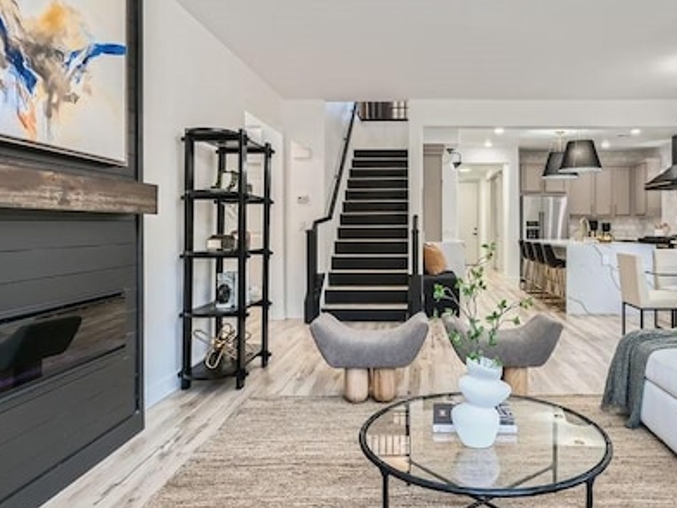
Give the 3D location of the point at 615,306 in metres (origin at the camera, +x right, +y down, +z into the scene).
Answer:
(3.70, 0.70, 6.76)

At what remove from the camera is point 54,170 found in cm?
242

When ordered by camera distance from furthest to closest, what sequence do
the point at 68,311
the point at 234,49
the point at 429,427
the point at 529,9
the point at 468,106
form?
the point at 468,106, the point at 234,49, the point at 529,9, the point at 68,311, the point at 429,427

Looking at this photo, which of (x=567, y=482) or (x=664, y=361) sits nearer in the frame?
(x=567, y=482)

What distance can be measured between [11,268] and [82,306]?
1.62 ft

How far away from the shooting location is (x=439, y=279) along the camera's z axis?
255 inches

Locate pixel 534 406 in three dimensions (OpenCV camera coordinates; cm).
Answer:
(90, 69, 236)

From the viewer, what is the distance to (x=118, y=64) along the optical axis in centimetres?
295

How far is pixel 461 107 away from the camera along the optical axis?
6519 mm

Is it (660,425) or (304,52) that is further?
(304,52)

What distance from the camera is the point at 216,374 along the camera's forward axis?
13.2 feet

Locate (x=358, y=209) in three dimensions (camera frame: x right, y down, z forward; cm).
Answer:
(35, -71, 855)

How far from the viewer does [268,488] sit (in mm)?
2514

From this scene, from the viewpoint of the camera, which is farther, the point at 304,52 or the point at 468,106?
the point at 468,106

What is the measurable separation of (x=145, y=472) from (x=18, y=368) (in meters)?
0.79

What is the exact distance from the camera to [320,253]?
709 cm

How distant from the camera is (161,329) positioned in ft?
12.6

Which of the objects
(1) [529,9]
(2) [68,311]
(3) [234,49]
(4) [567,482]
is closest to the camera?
(4) [567,482]

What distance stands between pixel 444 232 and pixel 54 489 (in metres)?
8.58

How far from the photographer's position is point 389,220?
8178mm

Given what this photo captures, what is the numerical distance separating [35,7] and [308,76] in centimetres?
369

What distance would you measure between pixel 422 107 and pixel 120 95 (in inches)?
170

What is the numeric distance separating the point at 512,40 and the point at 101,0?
316 cm
